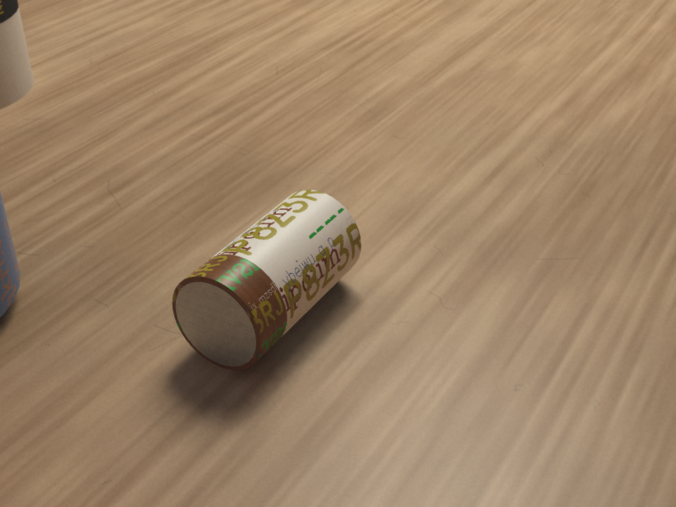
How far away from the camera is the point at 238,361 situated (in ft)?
0.914

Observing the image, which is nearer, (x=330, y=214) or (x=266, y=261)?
(x=266, y=261)

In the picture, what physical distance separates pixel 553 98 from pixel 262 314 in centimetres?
24.7

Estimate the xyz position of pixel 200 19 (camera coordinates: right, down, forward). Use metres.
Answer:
(-0.085, -0.145, 0.571)

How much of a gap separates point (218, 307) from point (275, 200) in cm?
11.0

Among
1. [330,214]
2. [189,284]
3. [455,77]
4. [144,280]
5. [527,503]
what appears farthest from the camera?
[455,77]

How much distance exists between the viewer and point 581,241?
34.3cm

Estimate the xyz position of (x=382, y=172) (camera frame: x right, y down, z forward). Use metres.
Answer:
(0.019, -0.034, 0.393)

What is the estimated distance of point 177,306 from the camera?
28.1cm

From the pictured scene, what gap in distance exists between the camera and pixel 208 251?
0.342 meters

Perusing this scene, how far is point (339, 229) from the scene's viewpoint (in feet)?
0.993

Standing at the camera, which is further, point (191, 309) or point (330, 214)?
point (330, 214)

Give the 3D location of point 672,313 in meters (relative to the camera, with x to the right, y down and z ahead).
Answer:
(0.110, 0.020, 0.304)

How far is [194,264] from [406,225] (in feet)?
0.270

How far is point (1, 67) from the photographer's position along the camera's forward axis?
1.481ft

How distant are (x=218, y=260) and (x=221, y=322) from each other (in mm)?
19

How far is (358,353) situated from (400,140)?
15.5 centimetres

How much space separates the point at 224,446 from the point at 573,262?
5.80 inches

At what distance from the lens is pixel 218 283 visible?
0.266 m

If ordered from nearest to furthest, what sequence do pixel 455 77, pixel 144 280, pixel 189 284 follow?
pixel 189 284, pixel 144 280, pixel 455 77

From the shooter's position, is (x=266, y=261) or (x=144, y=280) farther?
(x=144, y=280)

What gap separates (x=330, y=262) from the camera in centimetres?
29.7

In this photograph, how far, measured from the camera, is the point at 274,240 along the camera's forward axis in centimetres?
28.6
